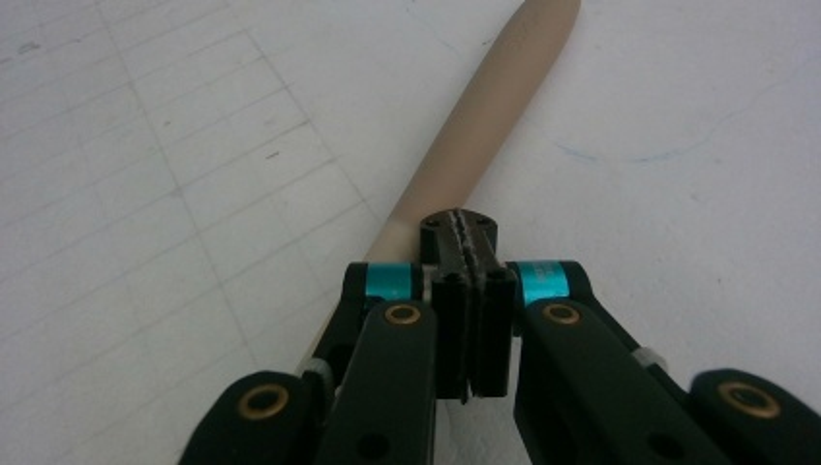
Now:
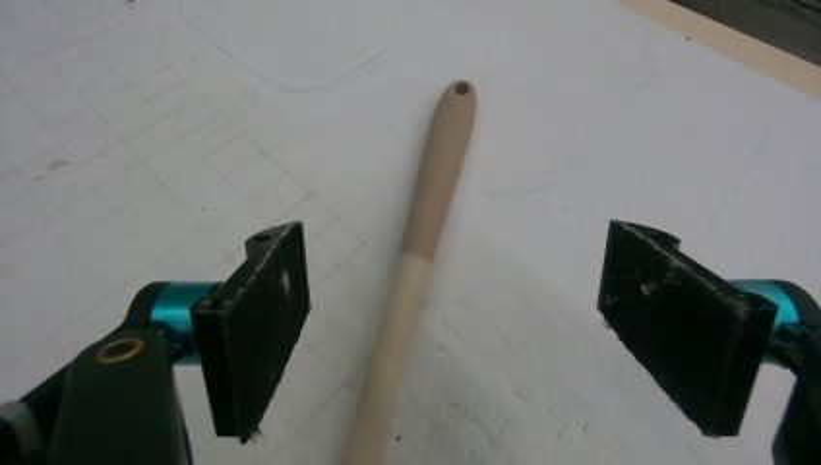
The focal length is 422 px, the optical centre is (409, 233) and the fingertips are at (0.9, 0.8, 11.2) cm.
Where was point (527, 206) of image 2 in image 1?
[632, 181]
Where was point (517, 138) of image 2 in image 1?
[637, 74]
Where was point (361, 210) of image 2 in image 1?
[371, 151]
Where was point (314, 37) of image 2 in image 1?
out of view
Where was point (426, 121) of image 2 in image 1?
[497, 34]
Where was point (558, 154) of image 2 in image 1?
[703, 105]
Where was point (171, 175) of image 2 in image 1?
[145, 74]
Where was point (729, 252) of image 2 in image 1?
out of view
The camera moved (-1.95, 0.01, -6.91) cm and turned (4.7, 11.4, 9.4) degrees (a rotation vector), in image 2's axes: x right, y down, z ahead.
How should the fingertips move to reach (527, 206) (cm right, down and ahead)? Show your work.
Match in image 1: (632, 181)
Lens distortion: small
With the camera's turn undone = (632, 181) rotated by (-4.7, -11.4, -9.4) degrees = (525, 192)
Shift in y = 192 - 206 = -14 px
Pixels from centre = 192 - 233 = -41 px
Depth = (focal length * move down - pixels from centre * move ahead) / shift = (422 * 0.01 - (-41) * (-6.91)) / (-14) = (4.22 - 283.31) / (-14) = -279.09 / (-14) = 19.9 cm
Right of the camera = (x - centre x) * depth / focal length = (527 - 409) * 19.9 / 422 = 5.6 cm
Down from the camera = (y - centre y) * depth / focal length = (206 - 233) * 19.9 / 422 = -1.3 cm
From the fingertips = (right, down, depth) - fingertips = (5.6, -1.3, 19.9) - (0.9, 0.8, 11.2) = (4.7, -2.1, 8.7) cm
Between the fingers? no
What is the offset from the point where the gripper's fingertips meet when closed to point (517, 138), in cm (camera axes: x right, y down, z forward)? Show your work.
Match in image 1: (637, 74)
Lens distortion: small
With the camera's turn undone = (637, 74) rotated by (-4.7, -11.4, -9.4) degrees = (511, 98)
Shift in y = 98 - 138 = -40 px
Pixels from centre = 98 - 233 = -135 px
Depth = (focal length * move down - pixels from centre * move ahead) / shift = (422 * 0.01 - (-135) * (-6.91)) / (-40) = (4.22 - 932.85) / (-40) = -928.63 / (-40) = 23.2 cm
Right of the camera = (x - centre x) * depth / focal length = (517 - 409) * 23.2 / 422 = 5.9 cm
Down from the camera = (y - centre y) * depth / focal length = (138 - 233) * 23.2 / 422 = -5.2 cm
From the fingertips = (right, down, depth) - fingertips = (5.9, -5.2, 23.2) - (0.9, 0.8, 11.2) = (5.0, -6.0, 12.0) cm
Between the fingers? no
